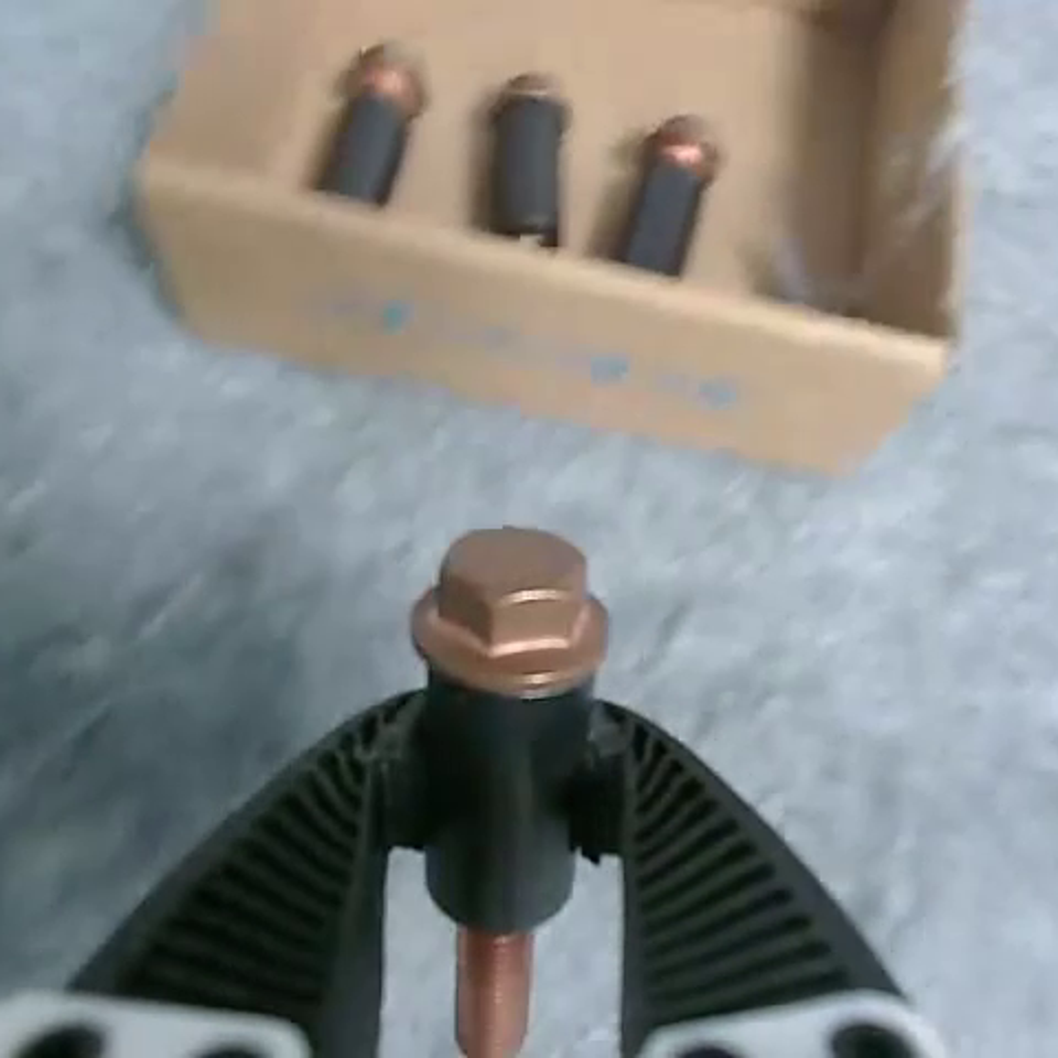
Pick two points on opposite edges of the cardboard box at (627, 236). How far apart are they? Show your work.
True size ~ 16.1 cm
Edge pixels: (142, 236), (962, 236)
Size in pixels = 962 - 142 = 820 px
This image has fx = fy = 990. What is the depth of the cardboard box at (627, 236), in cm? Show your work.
Distance = focal length * true size / size in pixels = 990 * 16.1 / 820 = 19.4 cm
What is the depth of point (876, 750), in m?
0.208
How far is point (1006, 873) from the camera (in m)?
0.201
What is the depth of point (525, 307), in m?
0.189
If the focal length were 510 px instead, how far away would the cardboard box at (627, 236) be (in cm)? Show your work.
Distance = focal length * true size / size in pixels = 510 * 16.1 / 820 = 10.0 cm
